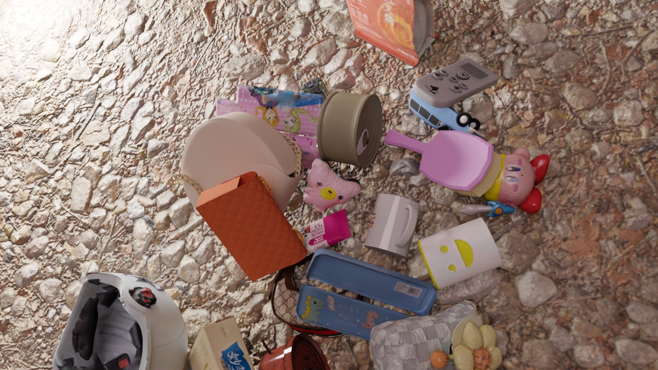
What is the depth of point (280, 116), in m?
0.840
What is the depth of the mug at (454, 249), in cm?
73.2
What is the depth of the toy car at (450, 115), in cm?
81.4
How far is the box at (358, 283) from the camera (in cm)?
73.3
